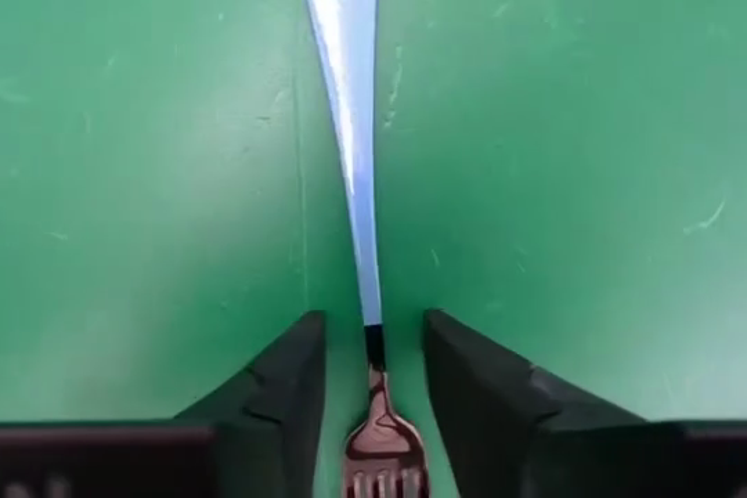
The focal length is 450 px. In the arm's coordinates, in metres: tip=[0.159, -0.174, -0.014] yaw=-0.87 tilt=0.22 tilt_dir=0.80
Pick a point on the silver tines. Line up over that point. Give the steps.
Silver tines: at (378, 450)
Spot straight below the gripper: (374, 327)
Error right in the image ≈ 0.001 m
Error up in the image ≈ -0.030 m
Image right, in the arm's axes = (cos(yaw), sin(yaw)) = (cos(-0.87), sin(-0.87)) = (0.645, -0.764)
Image up, in the arm's axes = (-sin(yaw), cos(yaw)) = (0.764, 0.645)
Move = error right × image right + error up × image up = 0.001 × (0.645, -0.764) + (-0.030) × (0.764, 0.645) = (-0.022, -0.020) m
Goal = tip + move = (0.159, -0.174) + (-0.022, -0.020) = (0.137, -0.194) m
Distance to move = √((-0.022)² + (-0.020)²) = 0.030 m
Lined up to begin with (within 0.02 m)? 0.030 ≥ 0.02, so no
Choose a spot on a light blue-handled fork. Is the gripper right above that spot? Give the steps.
Light blue-handled fork: at (350, 126)
Spot straight below the gripper: (374, 327)
Error right in the image ≈ -0.006 m
Error up in the image ≈ 0.048 m
Image right, in the arm's axes = (cos(yaw), sin(yaw)) = (cos(-0.87), sin(-0.87)) = (0.645, -0.764)
Image up, in the arm's axes = (-sin(yaw), cos(yaw)) = (0.764, 0.645)
Move = error right × image right + error up × image up = -0.006 × (0.645, -0.764) + 0.048 × (0.764, 0.645) = (0.033, 0.036) m
Goal = tip + move = (0.159, -0.174) + (0.033, 0.036) = (0.192, -0.138) m
Distance to move = √(0.033² + 0.036²) = 0.049 m
Lined up (within 0.02 m)? 0.049 ≥ 0.02, so no
